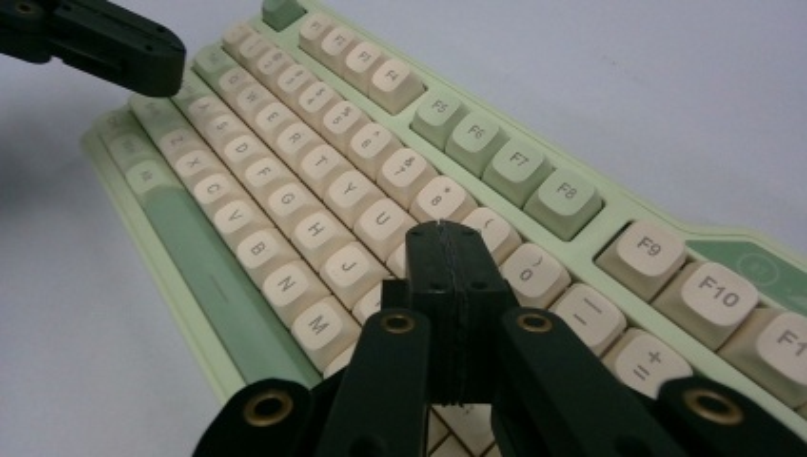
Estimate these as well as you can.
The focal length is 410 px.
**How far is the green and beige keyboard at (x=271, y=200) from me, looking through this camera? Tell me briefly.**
About 15.4 centimeters.

